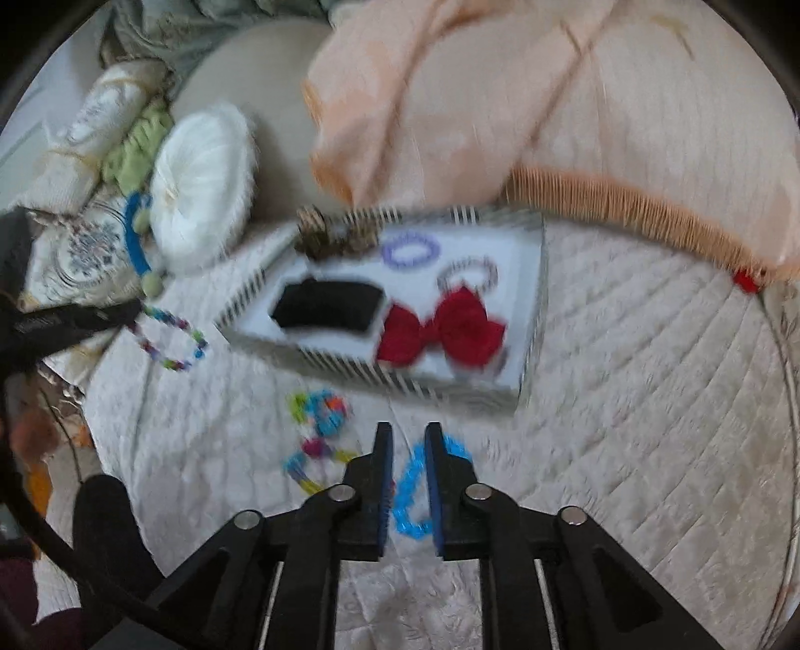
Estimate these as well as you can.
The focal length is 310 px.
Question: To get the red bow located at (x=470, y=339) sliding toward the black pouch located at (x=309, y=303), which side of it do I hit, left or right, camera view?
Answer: right

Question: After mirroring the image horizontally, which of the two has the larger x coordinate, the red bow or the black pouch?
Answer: the black pouch

